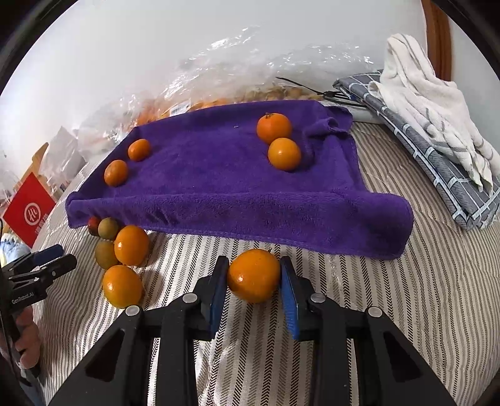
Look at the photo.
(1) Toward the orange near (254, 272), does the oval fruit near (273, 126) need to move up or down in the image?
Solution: down
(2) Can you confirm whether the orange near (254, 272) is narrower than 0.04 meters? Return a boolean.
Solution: True
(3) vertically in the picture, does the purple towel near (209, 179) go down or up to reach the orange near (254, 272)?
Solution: down
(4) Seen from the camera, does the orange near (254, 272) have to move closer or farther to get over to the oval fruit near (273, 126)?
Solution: farther
